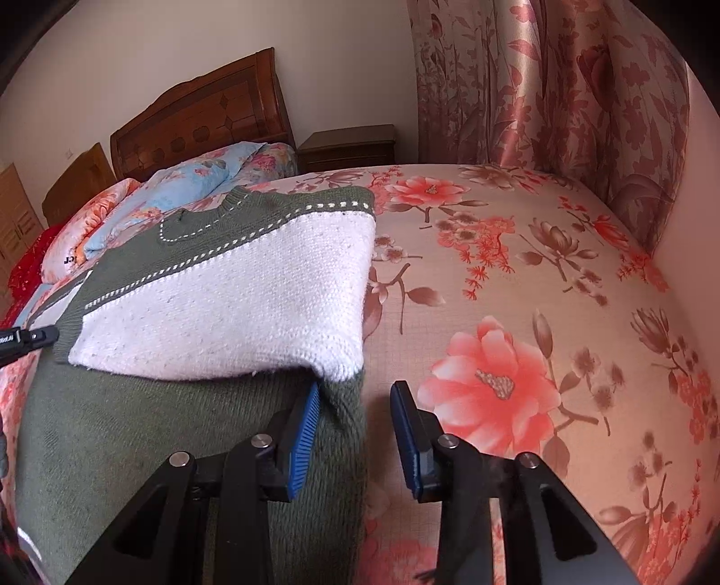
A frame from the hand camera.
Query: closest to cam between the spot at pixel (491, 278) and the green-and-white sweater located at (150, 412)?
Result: The green-and-white sweater located at (150, 412).
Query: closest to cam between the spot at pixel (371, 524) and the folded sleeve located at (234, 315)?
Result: The spot at pixel (371, 524).
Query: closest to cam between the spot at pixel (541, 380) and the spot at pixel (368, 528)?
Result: The spot at pixel (368, 528).
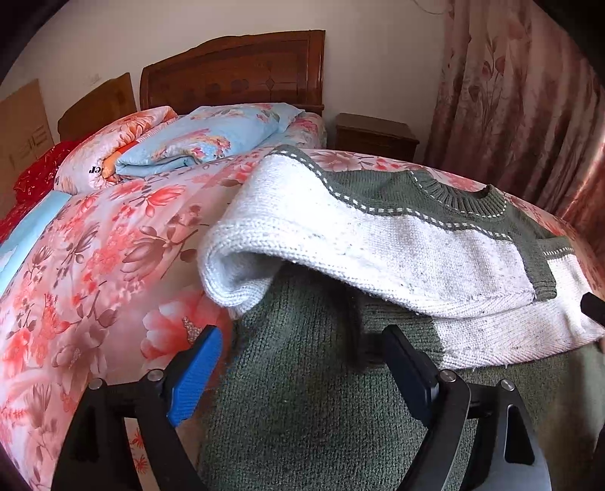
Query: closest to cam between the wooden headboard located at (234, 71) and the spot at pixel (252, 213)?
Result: The spot at pixel (252, 213).
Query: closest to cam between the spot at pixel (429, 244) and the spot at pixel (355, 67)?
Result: The spot at pixel (429, 244).
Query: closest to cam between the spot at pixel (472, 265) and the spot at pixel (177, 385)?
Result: The spot at pixel (177, 385).
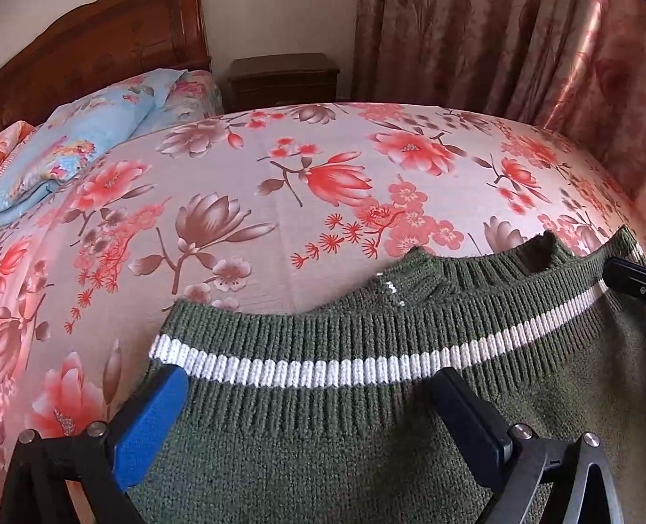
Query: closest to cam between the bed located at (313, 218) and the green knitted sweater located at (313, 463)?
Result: The green knitted sweater.
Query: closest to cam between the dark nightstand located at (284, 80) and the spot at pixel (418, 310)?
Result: The spot at pixel (418, 310).
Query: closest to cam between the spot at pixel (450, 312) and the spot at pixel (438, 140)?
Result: The spot at pixel (450, 312).
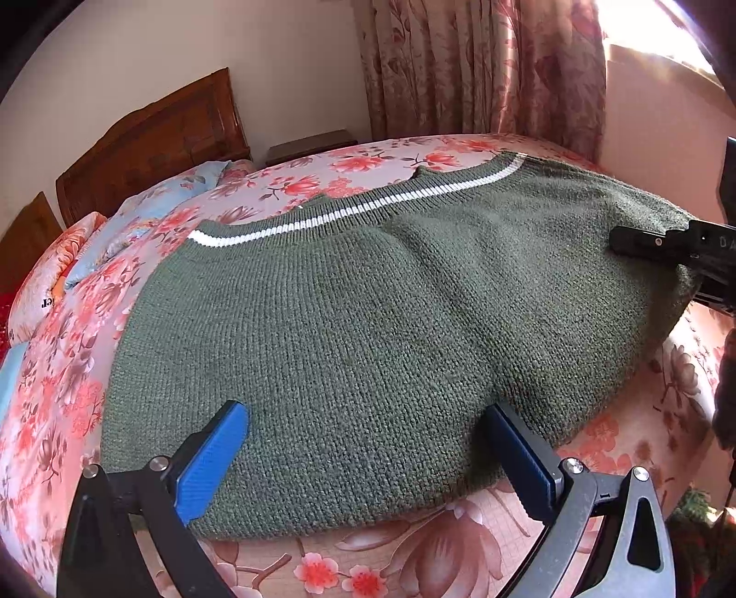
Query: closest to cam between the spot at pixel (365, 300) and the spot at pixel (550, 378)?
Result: The spot at pixel (550, 378).
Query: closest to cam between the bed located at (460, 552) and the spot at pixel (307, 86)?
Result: The bed located at (460, 552).
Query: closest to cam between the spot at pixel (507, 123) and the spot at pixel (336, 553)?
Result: The spot at pixel (336, 553).
